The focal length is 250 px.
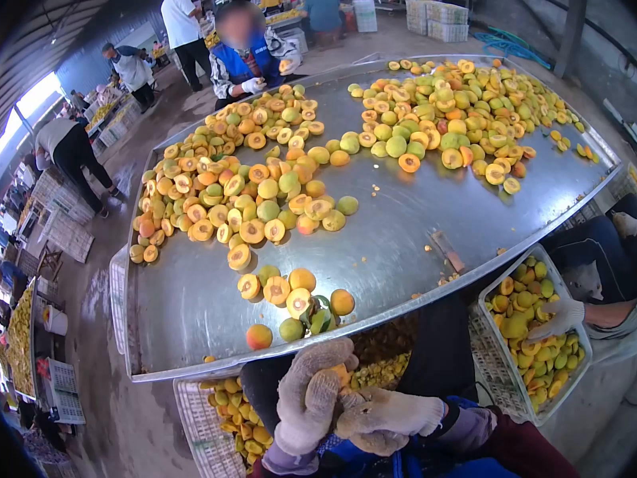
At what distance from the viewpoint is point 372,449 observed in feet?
0.616

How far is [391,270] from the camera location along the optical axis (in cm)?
55.7

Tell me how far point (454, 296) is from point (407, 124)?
0.551m

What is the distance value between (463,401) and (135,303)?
97.0cm

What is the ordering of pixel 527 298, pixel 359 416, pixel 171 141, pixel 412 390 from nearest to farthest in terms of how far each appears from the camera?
pixel 359 416 < pixel 412 390 < pixel 527 298 < pixel 171 141

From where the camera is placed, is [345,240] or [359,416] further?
[345,240]

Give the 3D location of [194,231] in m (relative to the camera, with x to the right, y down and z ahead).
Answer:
(-0.388, -0.021, 0.694)

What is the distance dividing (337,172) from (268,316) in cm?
53.4

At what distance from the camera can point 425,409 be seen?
0.699ft

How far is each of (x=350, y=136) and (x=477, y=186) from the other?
1.424 ft

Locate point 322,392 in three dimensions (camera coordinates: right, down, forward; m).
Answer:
(0.002, 0.149, 0.203)

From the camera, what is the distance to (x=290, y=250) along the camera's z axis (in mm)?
638

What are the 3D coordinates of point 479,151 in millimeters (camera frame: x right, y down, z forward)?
(521, -284, 630)

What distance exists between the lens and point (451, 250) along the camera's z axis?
520 millimetres

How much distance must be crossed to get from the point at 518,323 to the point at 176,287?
3.536 feet

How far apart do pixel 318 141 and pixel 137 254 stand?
775mm

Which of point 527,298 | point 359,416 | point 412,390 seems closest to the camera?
point 359,416

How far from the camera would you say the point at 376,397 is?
233 mm

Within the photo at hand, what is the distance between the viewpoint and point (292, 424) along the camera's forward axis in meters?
0.208

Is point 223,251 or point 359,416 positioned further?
point 223,251

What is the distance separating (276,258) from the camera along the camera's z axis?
2.099ft

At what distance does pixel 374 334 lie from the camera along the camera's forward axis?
79.4 cm
